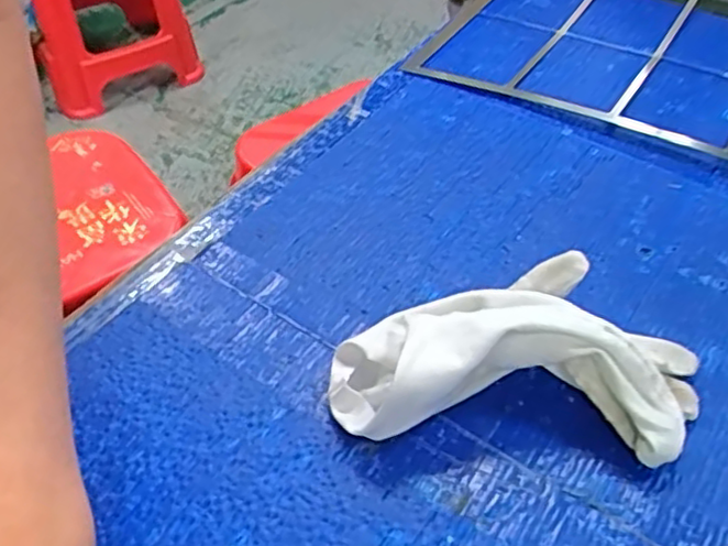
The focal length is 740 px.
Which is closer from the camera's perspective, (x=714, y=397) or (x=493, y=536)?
(x=493, y=536)

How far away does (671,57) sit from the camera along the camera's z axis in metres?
0.497

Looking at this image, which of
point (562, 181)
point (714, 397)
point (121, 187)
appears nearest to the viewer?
point (714, 397)

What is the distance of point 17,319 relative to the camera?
25.3 cm

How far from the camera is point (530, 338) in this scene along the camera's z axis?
0.291 m

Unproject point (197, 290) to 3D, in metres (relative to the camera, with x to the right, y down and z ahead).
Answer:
(-0.084, 0.009, 0.369)

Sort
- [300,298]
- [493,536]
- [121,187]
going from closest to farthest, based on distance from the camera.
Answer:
[493,536] → [300,298] → [121,187]

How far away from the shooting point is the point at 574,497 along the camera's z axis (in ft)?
0.939

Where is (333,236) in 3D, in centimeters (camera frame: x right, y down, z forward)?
(-1.6, -2.0, 39.2)

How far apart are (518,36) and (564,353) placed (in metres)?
0.314

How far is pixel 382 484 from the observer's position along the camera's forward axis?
0.958 feet

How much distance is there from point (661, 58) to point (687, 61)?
20 mm

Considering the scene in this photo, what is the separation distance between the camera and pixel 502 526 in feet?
0.919

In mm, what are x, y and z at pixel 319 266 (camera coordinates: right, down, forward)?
(-23, -3, 375)

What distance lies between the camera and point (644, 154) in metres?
0.424

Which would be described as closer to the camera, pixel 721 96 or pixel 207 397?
pixel 207 397

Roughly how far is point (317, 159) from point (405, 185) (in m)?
0.059

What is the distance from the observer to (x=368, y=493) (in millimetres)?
290

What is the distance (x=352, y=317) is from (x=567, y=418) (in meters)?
0.108

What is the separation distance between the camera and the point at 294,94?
6.592 ft

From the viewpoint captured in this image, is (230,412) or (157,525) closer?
(157,525)

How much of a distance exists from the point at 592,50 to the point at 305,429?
35.6cm

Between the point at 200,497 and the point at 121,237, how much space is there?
618 mm
